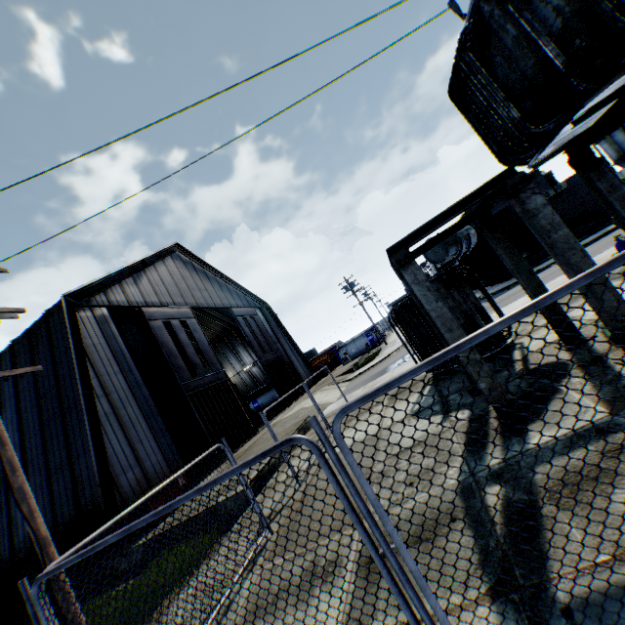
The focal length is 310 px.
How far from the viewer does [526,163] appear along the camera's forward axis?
23.9 ft

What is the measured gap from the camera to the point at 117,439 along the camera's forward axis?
13.6 meters

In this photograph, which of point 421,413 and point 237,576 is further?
point 421,413

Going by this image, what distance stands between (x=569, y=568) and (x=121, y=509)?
1466cm

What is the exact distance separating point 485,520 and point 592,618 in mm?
1417

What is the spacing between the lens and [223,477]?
2551 millimetres

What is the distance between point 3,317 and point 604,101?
486 inches

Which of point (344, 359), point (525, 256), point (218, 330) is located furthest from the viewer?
point (344, 359)

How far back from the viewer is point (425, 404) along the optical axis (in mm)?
8703

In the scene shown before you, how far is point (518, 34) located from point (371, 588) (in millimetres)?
8637

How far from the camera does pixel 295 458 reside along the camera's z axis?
37.4 ft

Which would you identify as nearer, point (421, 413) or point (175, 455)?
point (421, 413)

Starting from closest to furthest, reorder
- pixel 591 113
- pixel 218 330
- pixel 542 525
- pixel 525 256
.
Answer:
pixel 542 525 < pixel 591 113 < pixel 525 256 < pixel 218 330

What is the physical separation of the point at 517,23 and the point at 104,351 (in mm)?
18397

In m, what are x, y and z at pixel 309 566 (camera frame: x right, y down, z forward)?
(-0.05, 3.85, 4.73)

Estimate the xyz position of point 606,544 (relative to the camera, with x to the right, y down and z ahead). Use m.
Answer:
(2.48, 1.95, 2.63)

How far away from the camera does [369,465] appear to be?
7.00 meters

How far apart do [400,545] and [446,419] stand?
5383 millimetres

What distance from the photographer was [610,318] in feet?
15.8

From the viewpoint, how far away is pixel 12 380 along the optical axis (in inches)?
603

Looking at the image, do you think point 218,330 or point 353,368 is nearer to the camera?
point 353,368

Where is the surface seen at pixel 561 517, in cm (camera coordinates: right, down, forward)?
(247, 204, 311)

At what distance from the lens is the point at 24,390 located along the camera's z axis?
14766 mm
